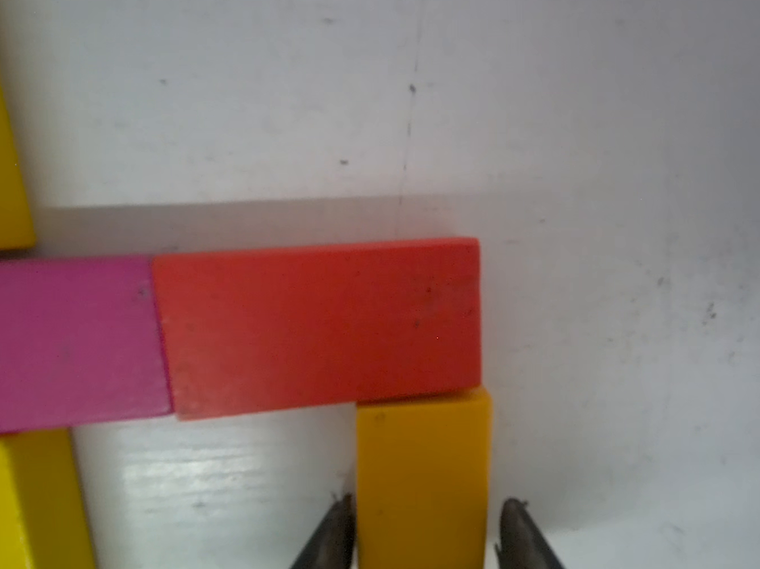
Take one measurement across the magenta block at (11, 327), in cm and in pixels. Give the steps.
Real span ≈ 2.6 cm
Edges: (6, 260), (20, 430)
Span in pixels = sqrt((20 - 6)^2 + (430 - 260)^2) = 171 px
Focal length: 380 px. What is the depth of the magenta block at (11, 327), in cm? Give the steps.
Distance = focal length * real span / span in pixels = 380 * 2.6 / 171 = 5.8 cm
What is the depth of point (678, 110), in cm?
8.5
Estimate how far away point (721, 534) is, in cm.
11.1
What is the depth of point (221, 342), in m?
0.063
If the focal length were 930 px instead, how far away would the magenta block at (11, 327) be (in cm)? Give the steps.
Distance = focal length * real span / span in pixels = 930 * 2.6 / 171 = 14.1 cm
